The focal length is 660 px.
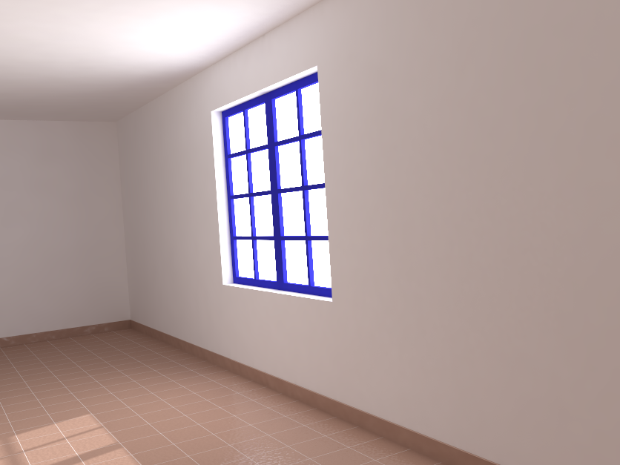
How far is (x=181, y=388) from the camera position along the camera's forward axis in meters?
4.99

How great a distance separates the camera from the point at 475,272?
2.92 m

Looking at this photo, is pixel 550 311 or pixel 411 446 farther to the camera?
pixel 411 446

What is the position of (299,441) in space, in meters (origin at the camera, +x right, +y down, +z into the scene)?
(-0.06, 1.16, 3.65)

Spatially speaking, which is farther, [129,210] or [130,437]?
[129,210]

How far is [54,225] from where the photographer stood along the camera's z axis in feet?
25.2

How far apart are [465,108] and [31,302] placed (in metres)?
6.17

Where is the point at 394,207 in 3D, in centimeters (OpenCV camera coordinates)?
(44, -13, 340)

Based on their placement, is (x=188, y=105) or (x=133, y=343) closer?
(x=188, y=105)

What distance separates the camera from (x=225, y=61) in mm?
5111

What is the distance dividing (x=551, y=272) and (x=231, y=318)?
10.8 ft

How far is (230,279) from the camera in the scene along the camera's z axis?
5.52 meters

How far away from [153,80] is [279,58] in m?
1.85

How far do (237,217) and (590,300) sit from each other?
3.57m

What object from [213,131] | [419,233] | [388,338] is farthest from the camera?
[213,131]

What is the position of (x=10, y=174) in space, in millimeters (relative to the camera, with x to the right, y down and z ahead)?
(-3327, -643, 7445)

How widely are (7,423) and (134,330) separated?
11.3 ft

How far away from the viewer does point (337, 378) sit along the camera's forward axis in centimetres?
401

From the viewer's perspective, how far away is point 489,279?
2845mm

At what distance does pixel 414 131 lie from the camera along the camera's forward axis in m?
3.21

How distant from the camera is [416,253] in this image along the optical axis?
3269mm

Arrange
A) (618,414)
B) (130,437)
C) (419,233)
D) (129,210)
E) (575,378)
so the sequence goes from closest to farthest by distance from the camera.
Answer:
(618,414) → (575,378) → (419,233) → (130,437) → (129,210)

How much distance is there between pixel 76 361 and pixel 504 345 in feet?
15.4
